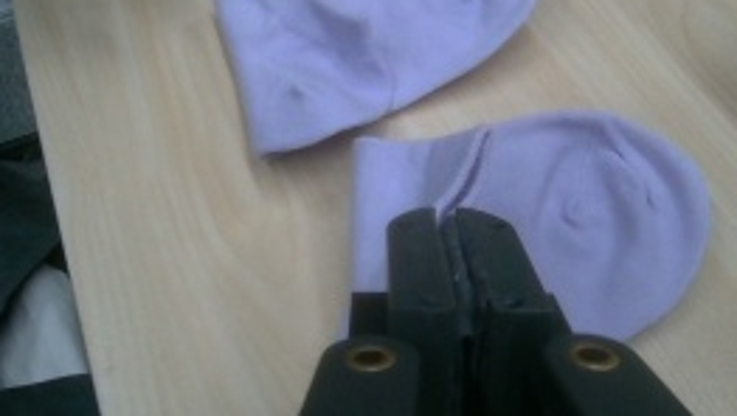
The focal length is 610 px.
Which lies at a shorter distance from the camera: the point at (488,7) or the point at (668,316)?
point at (668,316)
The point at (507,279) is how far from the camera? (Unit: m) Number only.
0.083
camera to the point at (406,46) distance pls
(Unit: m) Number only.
0.240
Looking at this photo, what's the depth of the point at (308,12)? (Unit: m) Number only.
0.234
